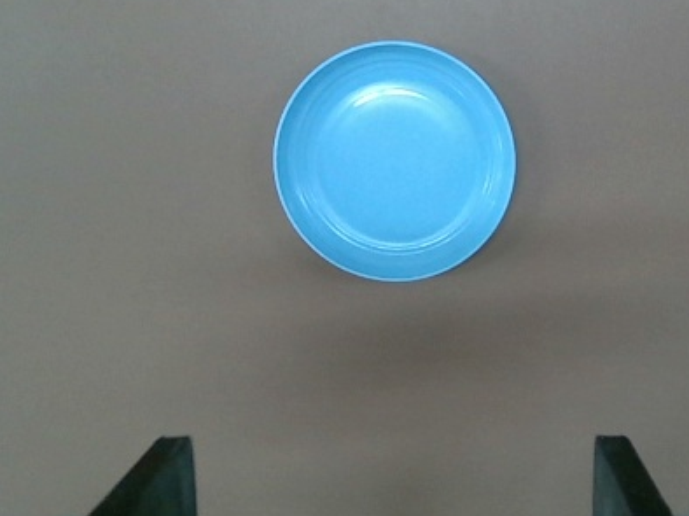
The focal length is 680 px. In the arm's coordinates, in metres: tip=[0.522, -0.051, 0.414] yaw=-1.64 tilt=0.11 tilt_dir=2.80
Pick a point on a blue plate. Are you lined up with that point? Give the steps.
Blue plate: at (396, 161)
Where the gripper would land: (441, 173)
Offset right in the picture ≈ -0.038 m
Offset up in the picture ≈ 0.010 m
Picture right, in the arm's axes = (cos(yaw), sin(yaw)) = (cos(-1.64), sin(-1.64)) = (-0.069, -0.998)
Picture up, in the arm's axes = (-sin(yaw), cos(yaw)) = (0.998, -0.069)
Move = offset right × picture right + offset up × picture up = -0.038 × (-0.069, -0.998) + 0.010 × (0.998, -0.069) = (0.013, 0.037) m
Goal = tip + move = (0.522, -0.051) + (0.013, 0.037) = (0.535, -0.014) m
Distance to move = √(0.013² + 0.037²) = 0.039 m
Lined up (within 0.02 m)? 0.039 ≥ 0.02, so no
